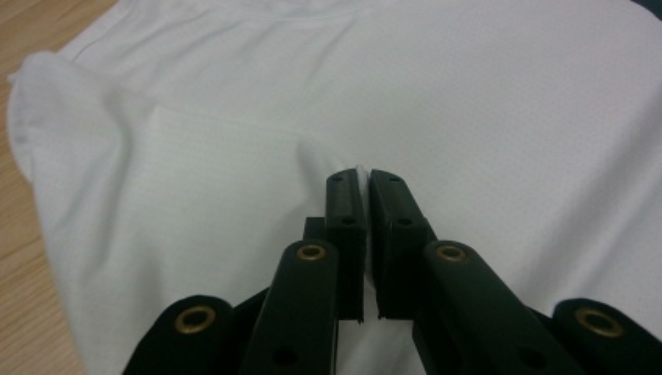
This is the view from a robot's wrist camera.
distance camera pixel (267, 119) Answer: Pixel (267, 119) has a depth from the camera of 14.6 cm.
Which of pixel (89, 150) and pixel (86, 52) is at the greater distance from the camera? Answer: For pixel (89, 150) versus pixel (86, 52), the deeper object is pixel (86, 52).
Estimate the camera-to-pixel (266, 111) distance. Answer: Measured from the camera, pixel (266, 111) is 14.8 cm away.
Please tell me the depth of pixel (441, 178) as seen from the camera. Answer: The camera is separated from pixel (441, 178) by 13.0 cm.
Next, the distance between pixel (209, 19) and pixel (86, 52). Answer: Pixel (86, 52) lies at a distance from pixel (209, 19) of about 6.3 cm.
